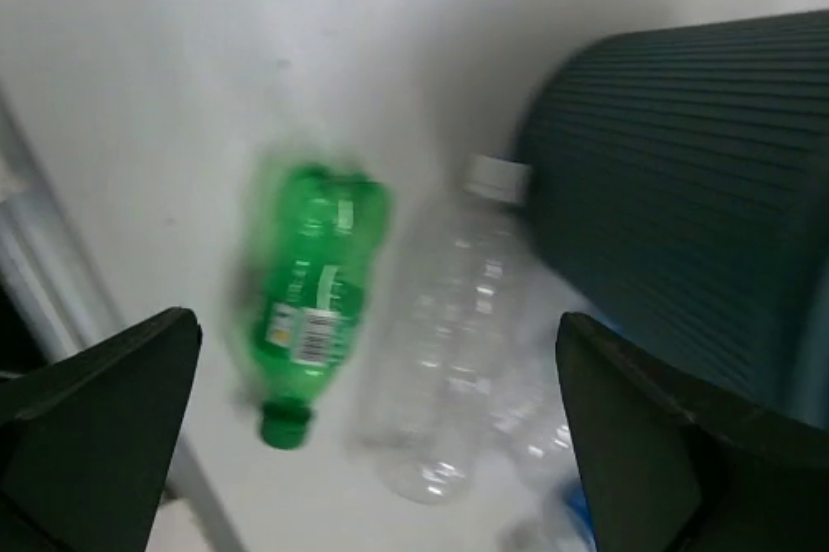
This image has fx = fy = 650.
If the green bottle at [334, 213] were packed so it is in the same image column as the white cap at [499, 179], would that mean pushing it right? yes
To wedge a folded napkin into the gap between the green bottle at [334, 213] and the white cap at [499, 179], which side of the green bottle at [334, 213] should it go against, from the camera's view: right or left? right
